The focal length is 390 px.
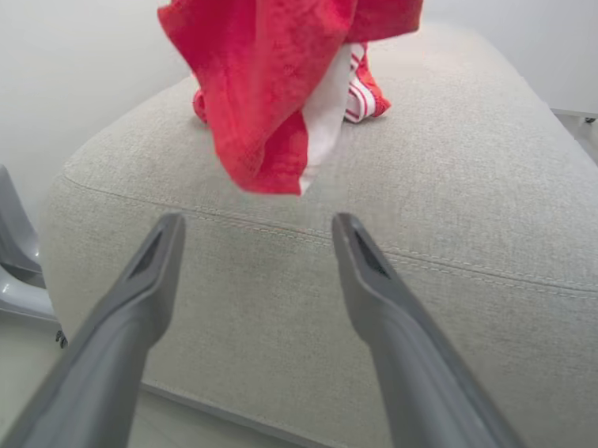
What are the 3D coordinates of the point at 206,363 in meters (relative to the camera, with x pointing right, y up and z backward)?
(-0.086, -0.129, -0.358)

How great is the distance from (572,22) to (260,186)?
136.4cm

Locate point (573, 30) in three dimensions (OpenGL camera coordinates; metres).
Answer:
(0.801, 0.567, -1.129)

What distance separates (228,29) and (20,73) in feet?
1.845

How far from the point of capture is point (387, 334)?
2.75 inches

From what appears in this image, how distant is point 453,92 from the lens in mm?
461

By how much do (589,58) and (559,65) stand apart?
8.1 cm

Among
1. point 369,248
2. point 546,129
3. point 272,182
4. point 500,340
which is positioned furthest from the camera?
point 546,129

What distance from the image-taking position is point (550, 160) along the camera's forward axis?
0.350 meters

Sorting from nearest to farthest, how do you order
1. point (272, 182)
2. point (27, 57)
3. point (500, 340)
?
1. point (272, 182)
2. point (500, 340)
3. point (27, 57)

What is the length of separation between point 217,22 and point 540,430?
338 millimetres

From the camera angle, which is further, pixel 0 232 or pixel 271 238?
pixel 0 232

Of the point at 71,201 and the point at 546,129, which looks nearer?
the point at 71,201

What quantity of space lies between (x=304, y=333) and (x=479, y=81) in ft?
1.334

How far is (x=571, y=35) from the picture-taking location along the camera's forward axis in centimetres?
113.7

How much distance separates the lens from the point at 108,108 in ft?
2.459

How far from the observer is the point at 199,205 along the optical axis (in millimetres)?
307

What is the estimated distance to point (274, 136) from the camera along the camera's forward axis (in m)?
0.164

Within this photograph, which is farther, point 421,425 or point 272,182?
point 272,182

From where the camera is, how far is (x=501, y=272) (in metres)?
0.270

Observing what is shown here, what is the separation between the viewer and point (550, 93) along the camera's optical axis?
1.260 metres

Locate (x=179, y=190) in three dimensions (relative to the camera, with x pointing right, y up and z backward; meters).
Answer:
(-0.101, 0.028, -0.316)

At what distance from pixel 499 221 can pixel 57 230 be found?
0.373 m
